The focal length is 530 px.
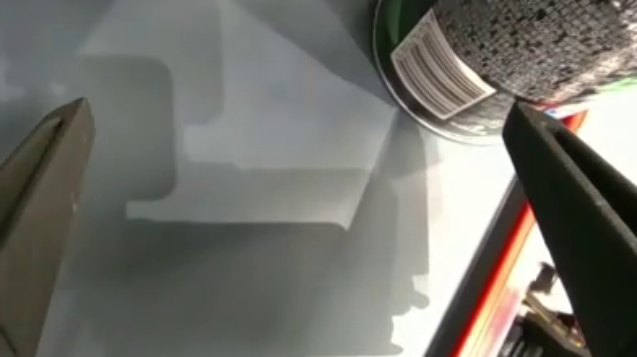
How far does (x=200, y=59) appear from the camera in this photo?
0.167 meters

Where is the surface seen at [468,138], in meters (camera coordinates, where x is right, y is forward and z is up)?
(0.045, 0.169, 0.012)

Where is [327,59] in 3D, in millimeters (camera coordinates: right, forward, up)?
(2, 172, 39)

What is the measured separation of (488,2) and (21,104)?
137 mm

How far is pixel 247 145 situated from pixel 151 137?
0.099 ft

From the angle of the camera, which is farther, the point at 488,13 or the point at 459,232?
the point at 459,232

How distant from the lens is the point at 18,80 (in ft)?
0.521

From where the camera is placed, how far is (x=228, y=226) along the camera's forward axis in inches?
6.36

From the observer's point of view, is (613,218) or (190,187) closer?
(613,218)

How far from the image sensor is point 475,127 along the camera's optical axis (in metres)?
0.159

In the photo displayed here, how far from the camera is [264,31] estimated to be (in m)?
0.171

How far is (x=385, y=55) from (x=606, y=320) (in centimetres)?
9.7

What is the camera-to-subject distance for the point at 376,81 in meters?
0.173

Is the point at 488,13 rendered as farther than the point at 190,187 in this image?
No

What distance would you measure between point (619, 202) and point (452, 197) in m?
0.069

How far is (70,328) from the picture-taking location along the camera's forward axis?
0.152 m

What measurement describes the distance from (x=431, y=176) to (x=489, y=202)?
0.063 feet

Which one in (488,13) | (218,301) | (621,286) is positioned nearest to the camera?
(621,286)

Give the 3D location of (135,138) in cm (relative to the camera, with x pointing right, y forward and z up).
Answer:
(-5.7, 16.1, 1.2)

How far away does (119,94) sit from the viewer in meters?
0.162

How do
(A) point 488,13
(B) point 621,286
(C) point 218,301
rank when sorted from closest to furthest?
(B) point 621,286 < (A) point 488,13 < (C) point 218,301

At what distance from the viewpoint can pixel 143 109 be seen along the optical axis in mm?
163

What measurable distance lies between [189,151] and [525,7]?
0.332 feet
